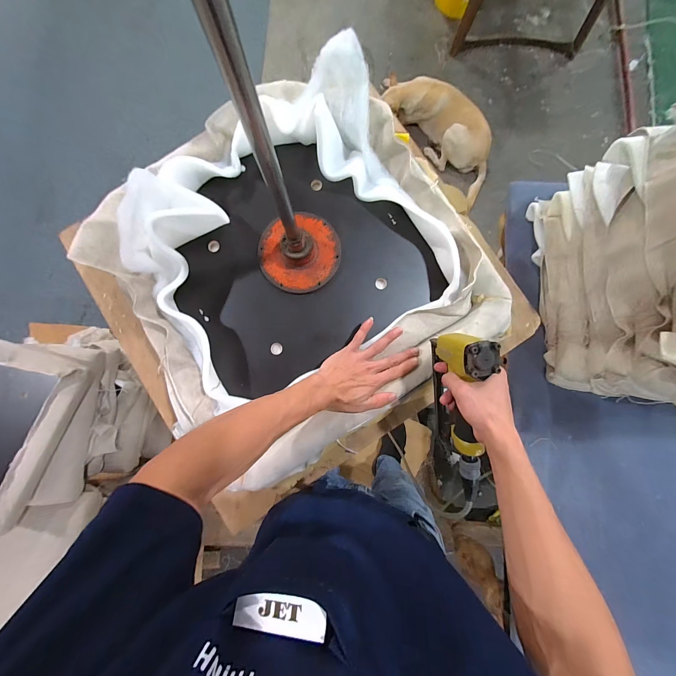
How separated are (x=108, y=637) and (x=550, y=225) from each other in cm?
106.2

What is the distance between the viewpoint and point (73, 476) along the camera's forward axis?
912mm

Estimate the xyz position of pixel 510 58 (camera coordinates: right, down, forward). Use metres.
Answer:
(1.102, -1.791, 1.871)

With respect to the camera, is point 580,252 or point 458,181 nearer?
point 580,252

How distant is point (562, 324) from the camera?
0.776m

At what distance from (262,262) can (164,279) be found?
160mm

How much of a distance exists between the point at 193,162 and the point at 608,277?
0.870 meters

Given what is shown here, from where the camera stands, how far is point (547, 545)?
297 mm

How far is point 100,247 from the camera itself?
1.584ft

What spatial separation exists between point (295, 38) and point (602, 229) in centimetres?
206.9

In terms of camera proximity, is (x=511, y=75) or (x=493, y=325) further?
(x=511, y=75)

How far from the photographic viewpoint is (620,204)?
0.614 m

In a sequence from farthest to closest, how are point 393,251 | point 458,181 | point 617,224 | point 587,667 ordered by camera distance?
point 458,181
point 617,224
point 393,251
point 587,667

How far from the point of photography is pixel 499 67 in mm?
1884

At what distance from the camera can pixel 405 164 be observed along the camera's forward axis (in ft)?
1.647

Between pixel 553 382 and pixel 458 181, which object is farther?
pixel 458 181

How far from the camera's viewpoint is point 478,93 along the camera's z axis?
6.111 feet

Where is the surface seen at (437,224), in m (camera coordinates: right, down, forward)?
(0.166, -0.190, 0.489)

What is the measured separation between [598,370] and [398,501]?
1.898 ft

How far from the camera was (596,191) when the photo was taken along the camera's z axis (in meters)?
0.664

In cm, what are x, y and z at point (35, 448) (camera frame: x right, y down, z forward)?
(-82.7, 30.1, 80.1)

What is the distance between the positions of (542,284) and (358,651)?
941 millimetres

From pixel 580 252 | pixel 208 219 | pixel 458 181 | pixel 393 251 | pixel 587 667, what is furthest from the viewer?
pixel 458 181
